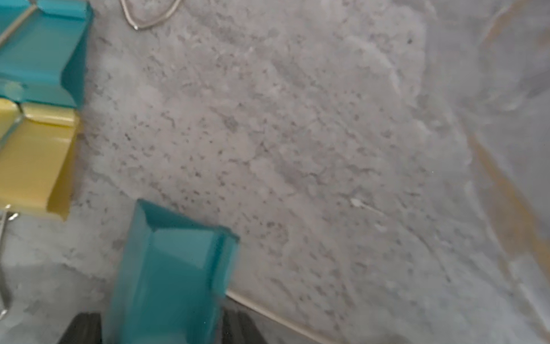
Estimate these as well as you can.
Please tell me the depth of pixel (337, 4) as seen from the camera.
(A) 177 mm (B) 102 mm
(B)

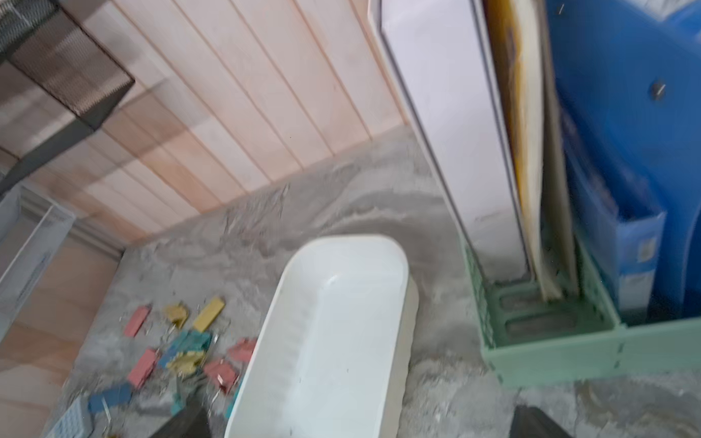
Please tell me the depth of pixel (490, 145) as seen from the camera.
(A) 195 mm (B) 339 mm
(A)

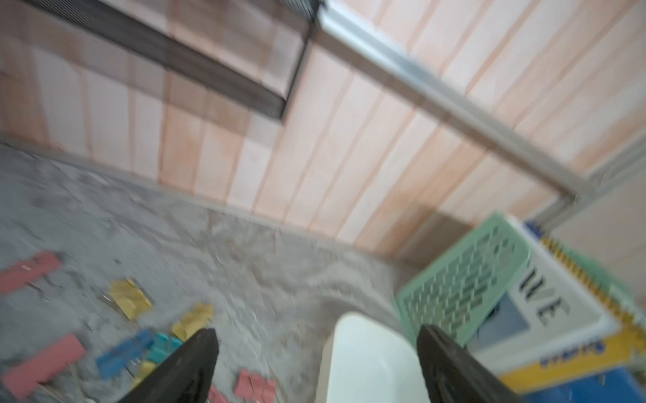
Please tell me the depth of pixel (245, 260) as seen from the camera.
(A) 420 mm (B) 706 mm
(A)

